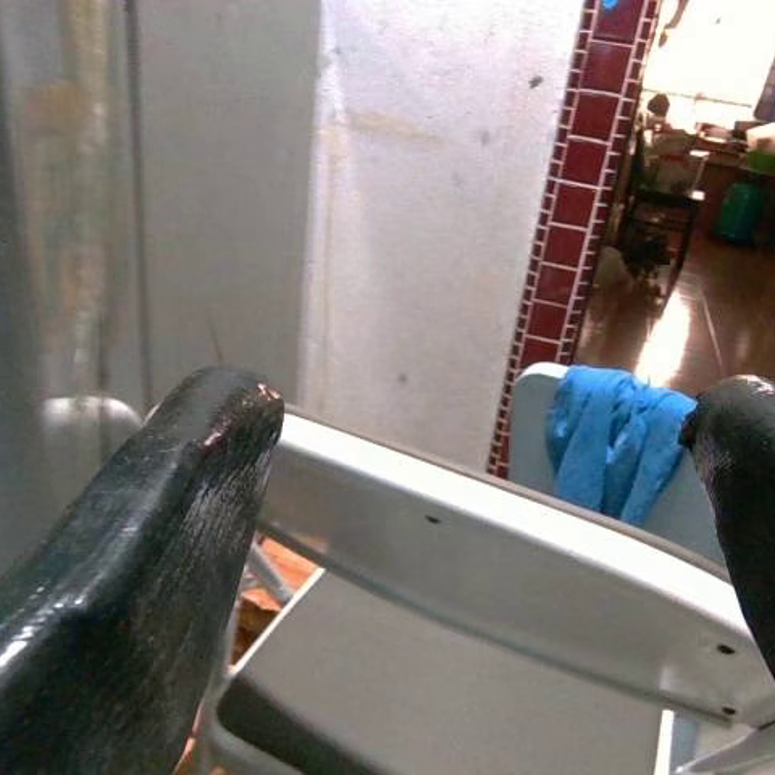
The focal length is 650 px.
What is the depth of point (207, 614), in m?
0.073
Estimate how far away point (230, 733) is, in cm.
48.9
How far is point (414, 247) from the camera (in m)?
0.868
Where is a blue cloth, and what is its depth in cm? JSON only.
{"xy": [611, 427], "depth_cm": 65.7}
